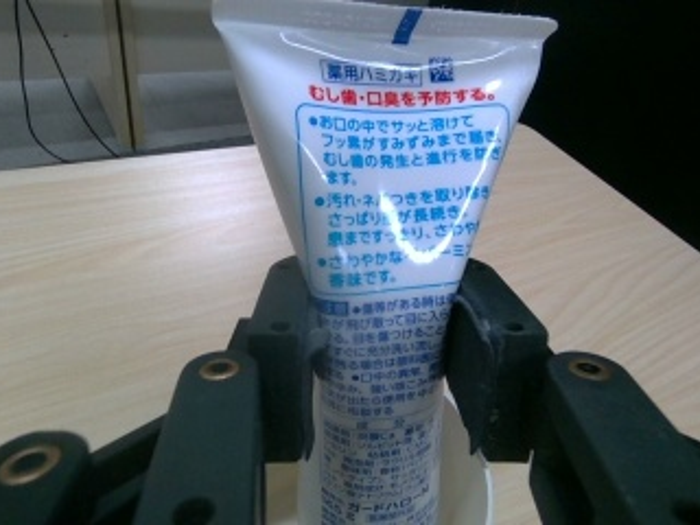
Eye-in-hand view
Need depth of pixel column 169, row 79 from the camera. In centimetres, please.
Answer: 146.0 cm
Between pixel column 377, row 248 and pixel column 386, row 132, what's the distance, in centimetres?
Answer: 2.0 cm
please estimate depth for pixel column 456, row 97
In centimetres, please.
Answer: 8.3 cm
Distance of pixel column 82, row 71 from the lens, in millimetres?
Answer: 1174 mm
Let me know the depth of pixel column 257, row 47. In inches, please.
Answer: 3.1 in
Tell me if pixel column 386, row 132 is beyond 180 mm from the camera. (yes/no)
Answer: no
